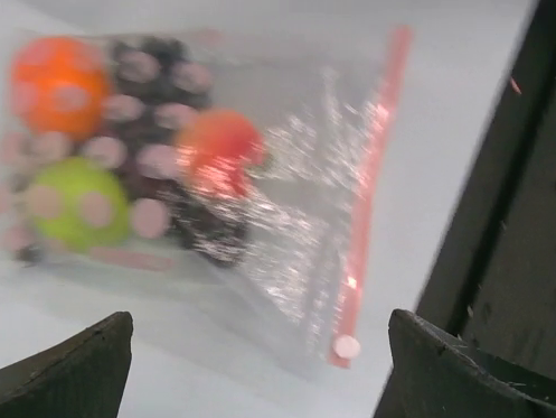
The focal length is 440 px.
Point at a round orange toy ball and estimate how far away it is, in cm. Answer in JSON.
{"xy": [62, 87], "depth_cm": 32.3}
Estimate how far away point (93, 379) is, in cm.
11.4
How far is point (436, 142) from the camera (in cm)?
37.8
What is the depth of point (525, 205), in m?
0.363
